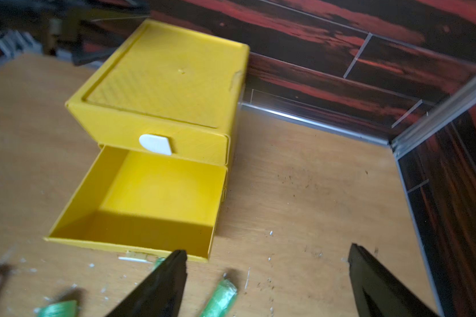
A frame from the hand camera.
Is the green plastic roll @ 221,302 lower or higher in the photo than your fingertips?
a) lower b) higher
a

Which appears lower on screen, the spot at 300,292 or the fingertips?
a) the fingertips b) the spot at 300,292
b

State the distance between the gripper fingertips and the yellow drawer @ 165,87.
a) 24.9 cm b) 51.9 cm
a

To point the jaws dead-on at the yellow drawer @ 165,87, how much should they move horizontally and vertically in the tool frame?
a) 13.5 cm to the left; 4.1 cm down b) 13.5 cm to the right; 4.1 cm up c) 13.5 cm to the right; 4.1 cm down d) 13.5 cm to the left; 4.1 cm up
d

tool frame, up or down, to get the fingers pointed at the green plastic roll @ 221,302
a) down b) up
a

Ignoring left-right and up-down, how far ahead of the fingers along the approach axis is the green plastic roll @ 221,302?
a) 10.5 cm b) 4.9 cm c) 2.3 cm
a

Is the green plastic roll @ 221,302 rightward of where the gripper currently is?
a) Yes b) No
b

